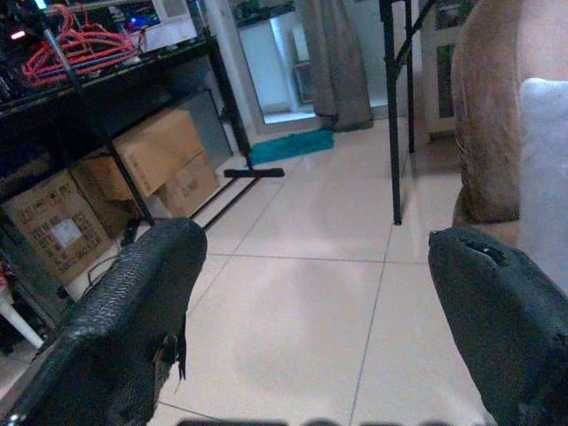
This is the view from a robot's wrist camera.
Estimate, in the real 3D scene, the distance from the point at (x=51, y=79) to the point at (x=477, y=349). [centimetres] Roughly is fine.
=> 134
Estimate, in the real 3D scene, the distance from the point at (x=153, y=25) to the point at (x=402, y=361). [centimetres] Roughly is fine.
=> 159
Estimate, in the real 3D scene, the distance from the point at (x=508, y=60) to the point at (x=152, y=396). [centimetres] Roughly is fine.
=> 62
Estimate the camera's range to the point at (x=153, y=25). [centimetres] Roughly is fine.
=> 155
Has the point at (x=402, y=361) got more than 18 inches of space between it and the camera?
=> Yep.
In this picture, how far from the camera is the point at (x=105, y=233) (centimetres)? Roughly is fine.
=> 154
